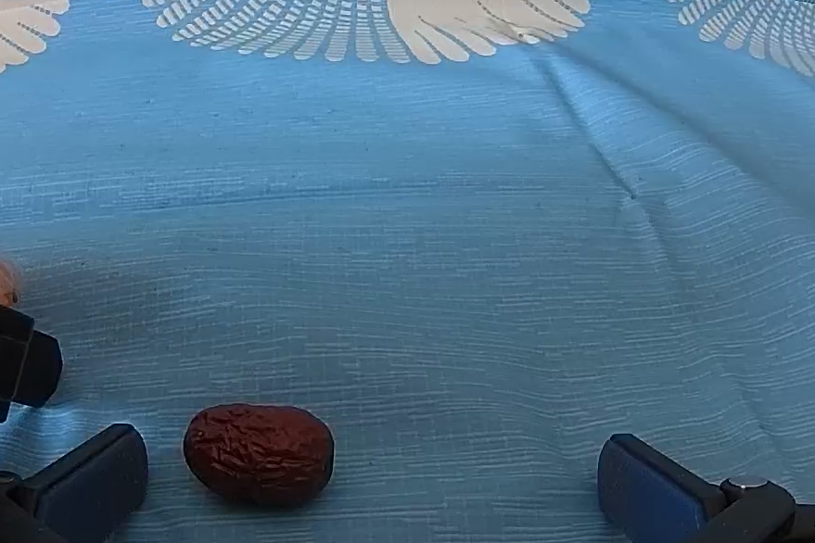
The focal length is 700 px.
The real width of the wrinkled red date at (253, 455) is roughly 2.0 centimetres.
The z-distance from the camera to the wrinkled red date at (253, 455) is 13.1 centimetres.
